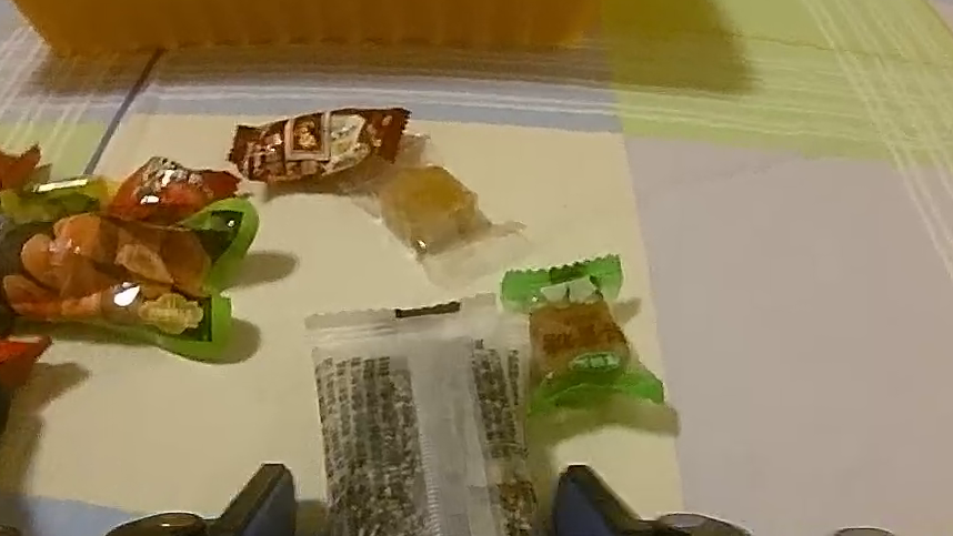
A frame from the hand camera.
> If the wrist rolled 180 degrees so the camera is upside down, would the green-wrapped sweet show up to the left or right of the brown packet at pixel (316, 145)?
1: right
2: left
2
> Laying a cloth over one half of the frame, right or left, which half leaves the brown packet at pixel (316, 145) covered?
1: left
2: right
1
